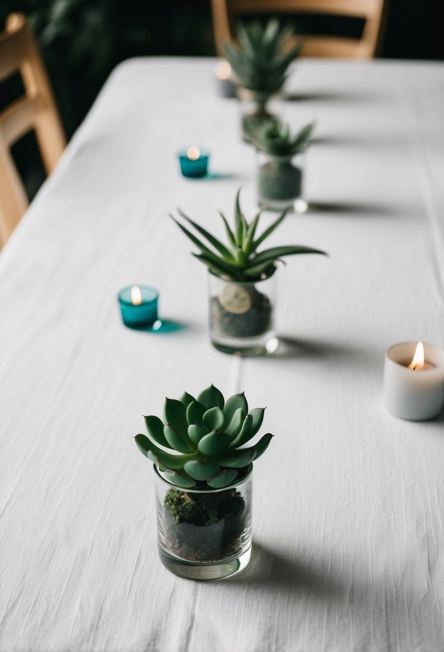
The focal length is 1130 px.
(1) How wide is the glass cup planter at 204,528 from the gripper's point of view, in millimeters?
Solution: 83 mm.
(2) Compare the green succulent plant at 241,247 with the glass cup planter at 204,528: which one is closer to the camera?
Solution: The glass cup planter.
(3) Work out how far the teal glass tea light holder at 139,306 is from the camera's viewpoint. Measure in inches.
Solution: 50.1 in.
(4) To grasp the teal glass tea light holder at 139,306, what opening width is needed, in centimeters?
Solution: 4.5 cm.
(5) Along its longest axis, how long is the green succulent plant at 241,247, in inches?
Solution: 6.8 in.
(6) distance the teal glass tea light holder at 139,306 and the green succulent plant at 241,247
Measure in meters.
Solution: 0.139 m.
